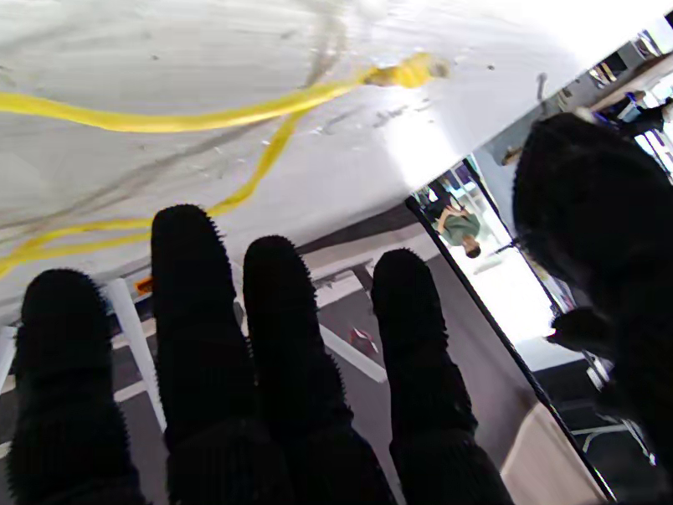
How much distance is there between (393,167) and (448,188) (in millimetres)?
3867

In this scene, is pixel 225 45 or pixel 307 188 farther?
pixel 307 188

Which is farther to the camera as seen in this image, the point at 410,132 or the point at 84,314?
the point at 410,132

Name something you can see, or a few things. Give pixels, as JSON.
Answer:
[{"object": "cable", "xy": [77, 117]}]

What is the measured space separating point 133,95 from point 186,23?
40mm

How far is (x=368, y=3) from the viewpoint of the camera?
0.680 feet

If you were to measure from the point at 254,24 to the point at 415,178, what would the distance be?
0.606 meters

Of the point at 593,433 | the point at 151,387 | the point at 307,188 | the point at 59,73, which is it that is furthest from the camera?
the point at 593,433

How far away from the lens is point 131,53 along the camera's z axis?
0.523 ft

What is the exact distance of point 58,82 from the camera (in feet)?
0.508

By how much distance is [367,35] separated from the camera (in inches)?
9.27

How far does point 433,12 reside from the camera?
24.7 centimetres

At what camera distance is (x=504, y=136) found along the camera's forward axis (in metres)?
1.652

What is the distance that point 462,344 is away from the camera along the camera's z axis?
1.009 m

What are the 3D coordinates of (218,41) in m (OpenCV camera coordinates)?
(-0.046, -0.083, 0.178)

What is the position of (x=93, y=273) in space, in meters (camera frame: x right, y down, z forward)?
(-0.183, 0.016, 0.352)

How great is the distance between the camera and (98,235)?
29.4cm

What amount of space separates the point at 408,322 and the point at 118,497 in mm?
69
